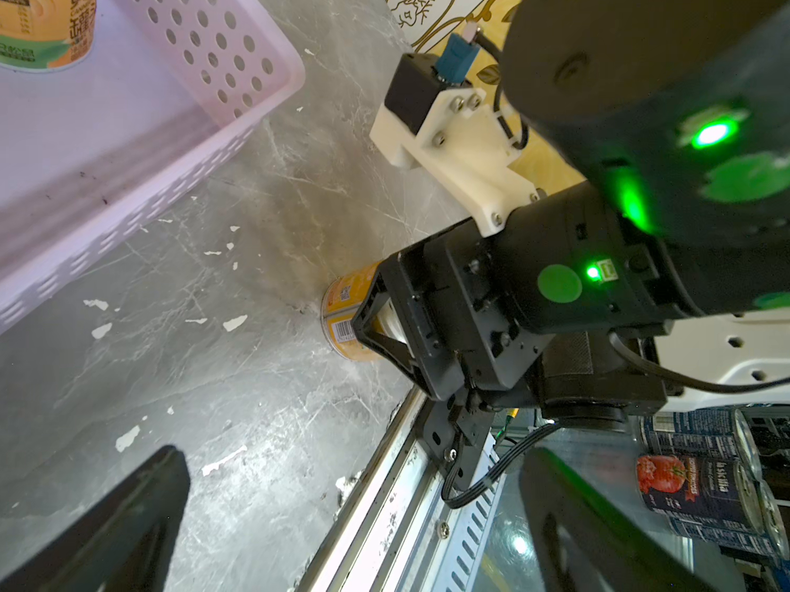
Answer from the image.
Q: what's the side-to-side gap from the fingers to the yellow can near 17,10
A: left: 15.7 cm
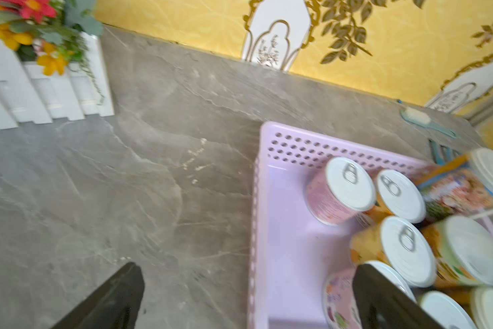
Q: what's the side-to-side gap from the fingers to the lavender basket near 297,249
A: right: 7.1 cm
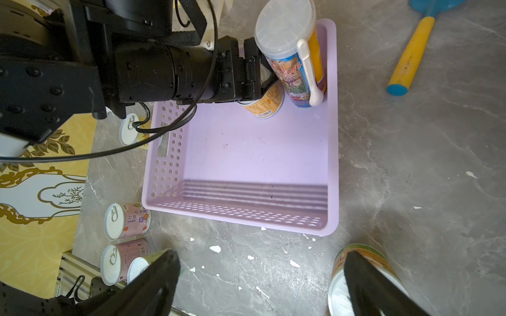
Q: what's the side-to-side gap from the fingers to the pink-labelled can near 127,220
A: left: 28.9 cm
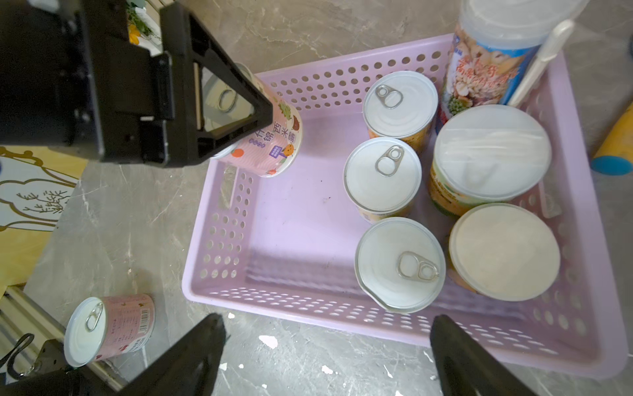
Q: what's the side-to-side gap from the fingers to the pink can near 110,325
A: left: 27.0 cm
